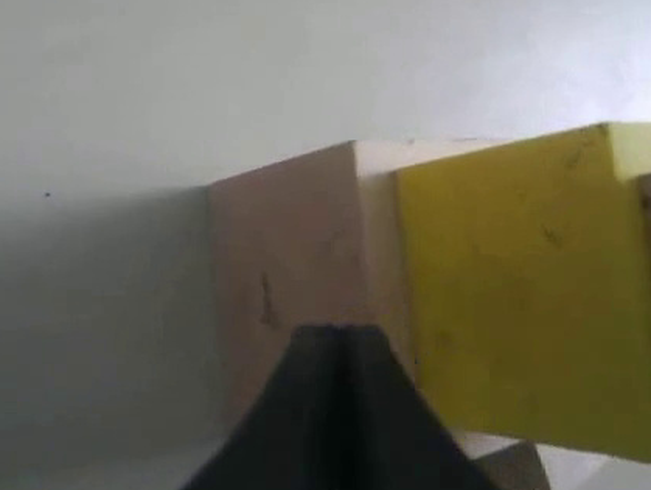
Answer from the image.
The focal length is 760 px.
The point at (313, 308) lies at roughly 7.8 in from the camera.
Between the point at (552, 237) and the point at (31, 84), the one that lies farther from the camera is the point at (31, 84).
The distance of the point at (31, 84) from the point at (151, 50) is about 1.5 in.
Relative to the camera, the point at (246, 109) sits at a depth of 9.9 in.
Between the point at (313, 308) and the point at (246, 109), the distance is 3.4 in.
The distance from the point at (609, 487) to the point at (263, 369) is 7.8 in.
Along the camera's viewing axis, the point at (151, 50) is 9.2 in out.
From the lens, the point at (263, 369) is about 8.7 in away.
